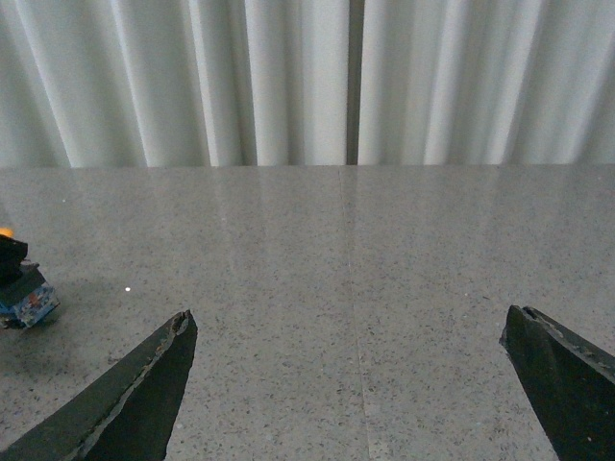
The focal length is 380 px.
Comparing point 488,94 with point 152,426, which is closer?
point 152,426

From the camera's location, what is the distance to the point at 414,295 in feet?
1.180

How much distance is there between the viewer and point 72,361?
29.6 centimetres

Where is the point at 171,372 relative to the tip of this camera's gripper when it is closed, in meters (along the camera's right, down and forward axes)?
(-0.038, 0.008, -0.016)

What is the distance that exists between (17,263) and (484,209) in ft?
1.692

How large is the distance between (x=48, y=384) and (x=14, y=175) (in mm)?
519

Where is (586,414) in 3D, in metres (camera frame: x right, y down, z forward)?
(0.055, 0.036, 0.075)

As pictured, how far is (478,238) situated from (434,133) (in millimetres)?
271

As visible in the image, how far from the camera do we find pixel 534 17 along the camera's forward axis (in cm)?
55.4

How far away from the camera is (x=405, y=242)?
1.451 feet

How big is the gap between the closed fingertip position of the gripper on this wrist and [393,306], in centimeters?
25.9

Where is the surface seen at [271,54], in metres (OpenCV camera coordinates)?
(-0.058, -0.285, 0.600)

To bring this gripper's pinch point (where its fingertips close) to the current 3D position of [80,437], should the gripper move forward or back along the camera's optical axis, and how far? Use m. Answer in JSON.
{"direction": "back", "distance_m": 0.041}

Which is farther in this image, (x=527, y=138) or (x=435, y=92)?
(x=527, y=138)

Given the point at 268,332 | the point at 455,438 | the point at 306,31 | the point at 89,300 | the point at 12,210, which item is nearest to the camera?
the point at 455,438

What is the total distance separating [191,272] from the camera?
39.6 cm

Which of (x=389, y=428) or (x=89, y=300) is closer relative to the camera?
(x=389, y=428)

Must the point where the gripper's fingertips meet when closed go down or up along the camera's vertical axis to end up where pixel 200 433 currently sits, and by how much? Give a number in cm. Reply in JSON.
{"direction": "down", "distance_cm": 10.6}

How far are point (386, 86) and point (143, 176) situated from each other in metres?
0.424

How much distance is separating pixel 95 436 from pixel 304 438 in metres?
0.208

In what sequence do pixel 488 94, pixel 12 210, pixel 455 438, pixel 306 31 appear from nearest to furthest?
pixel 455 438, pixel 12 210, pixel 306 31, pixel 488 94

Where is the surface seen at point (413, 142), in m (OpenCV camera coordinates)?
(0.187, -0.163, 0.675)

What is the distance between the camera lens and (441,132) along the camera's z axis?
0.647m

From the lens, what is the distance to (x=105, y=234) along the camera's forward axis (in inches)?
18.32

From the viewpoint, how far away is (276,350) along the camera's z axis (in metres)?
0.304

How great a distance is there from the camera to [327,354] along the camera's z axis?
299 mm

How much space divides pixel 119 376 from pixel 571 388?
9.1 centimetres
